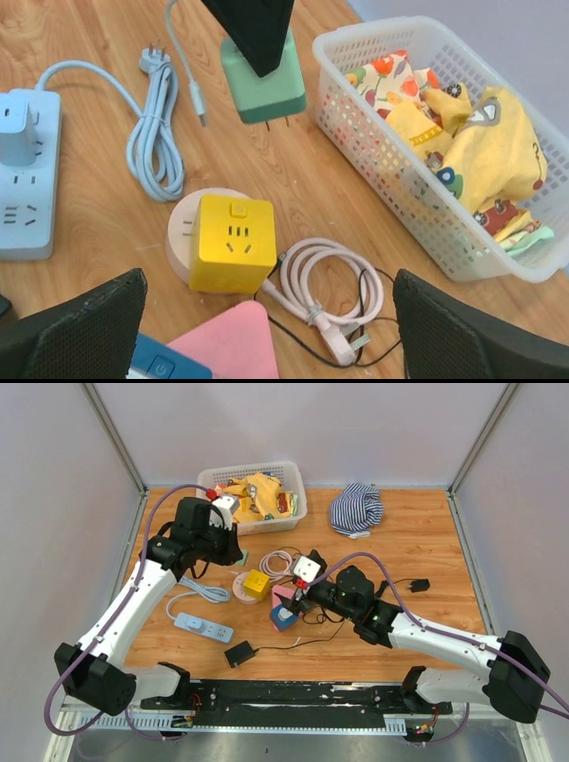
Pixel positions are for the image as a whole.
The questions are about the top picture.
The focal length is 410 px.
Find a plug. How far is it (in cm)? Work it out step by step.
Pixel: (264, 87)
Opposite edges: (229, 84), (301, 68)
Span in pixels = √((301 − 229)² + (84 − 68)²) = 74 px
Real span ≈ 3.9 cm
Depth = focal length × real span / span in pixels = 410 × 3.9 / 74 = 21.6 cm
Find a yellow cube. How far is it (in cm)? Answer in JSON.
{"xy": [233, 243], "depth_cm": 30.6}
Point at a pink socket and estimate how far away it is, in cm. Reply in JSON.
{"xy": [233, 346], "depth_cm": 31.1}
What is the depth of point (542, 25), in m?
0.52
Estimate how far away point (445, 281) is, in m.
0.47
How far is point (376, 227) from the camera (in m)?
0.48
